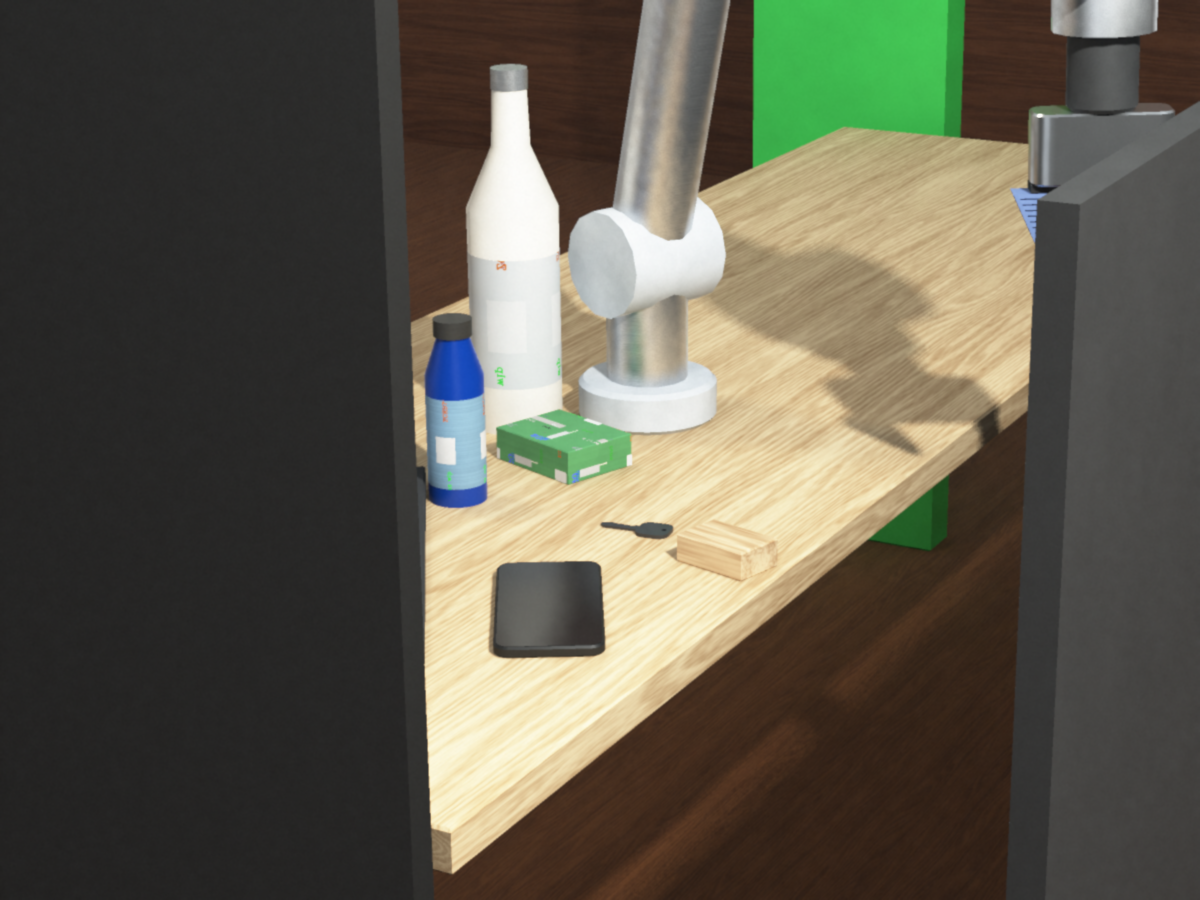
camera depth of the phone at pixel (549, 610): 1.7 m
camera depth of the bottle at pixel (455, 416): 1.9 m
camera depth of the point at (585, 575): 1.7 m
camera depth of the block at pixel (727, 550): 1.7 m
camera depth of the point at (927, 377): 2.2 m
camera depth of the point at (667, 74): 1.9 m
